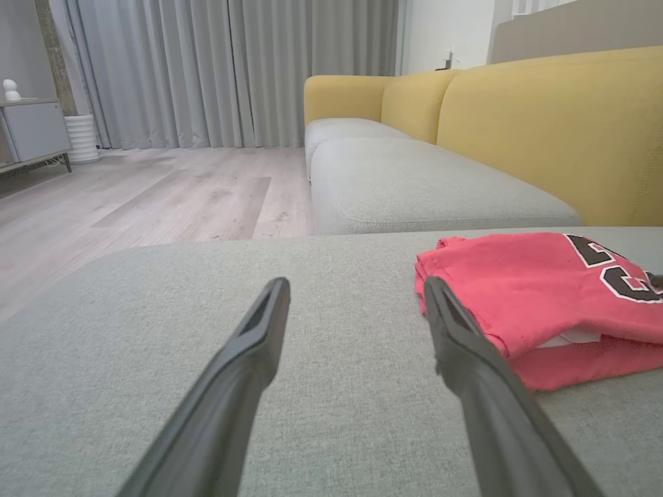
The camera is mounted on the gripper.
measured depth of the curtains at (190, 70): 3.25 m
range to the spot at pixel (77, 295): 0.36 m
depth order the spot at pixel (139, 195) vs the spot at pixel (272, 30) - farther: The spot at pixel (272, 30)
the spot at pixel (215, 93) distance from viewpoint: 3.35 m
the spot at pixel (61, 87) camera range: 2.63 m
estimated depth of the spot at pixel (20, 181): 2.30 m
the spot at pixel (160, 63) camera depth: 3.21 m
